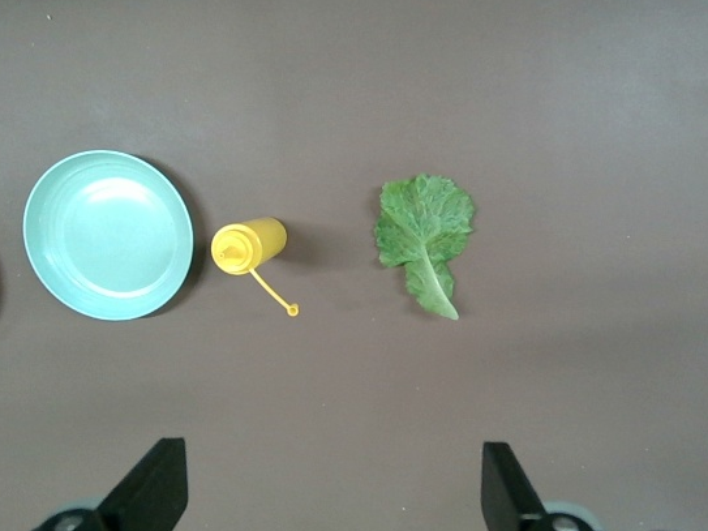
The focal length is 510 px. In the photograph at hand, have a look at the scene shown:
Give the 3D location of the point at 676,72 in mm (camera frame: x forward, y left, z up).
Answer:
(559, -367, 220)

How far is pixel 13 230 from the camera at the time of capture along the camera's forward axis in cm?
62.5

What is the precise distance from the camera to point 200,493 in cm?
67.2

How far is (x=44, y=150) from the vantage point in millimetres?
607

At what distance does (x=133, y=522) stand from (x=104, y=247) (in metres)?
0.562

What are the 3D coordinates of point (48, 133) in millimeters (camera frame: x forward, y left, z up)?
(604, 359, 155)

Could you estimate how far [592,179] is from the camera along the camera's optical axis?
0.583 meters

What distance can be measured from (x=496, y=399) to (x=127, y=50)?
608 millimetres

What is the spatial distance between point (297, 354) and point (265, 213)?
17.9cm

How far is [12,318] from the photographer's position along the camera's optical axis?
644mm

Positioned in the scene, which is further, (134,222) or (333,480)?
(333,480)

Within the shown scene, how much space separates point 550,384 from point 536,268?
151 millimetres

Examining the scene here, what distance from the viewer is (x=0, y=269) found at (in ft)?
2.078

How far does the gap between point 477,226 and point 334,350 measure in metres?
0.232

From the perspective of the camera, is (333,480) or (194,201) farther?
(333,480)

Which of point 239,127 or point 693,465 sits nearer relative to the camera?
point 239,127

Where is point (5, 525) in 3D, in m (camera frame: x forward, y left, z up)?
(0.691, 0.470, -0.351)

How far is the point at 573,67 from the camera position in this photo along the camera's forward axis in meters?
0.564

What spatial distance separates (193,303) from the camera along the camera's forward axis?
630 millimetres

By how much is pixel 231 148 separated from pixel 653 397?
60.7 centimetres

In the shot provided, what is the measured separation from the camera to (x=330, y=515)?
66.9cm
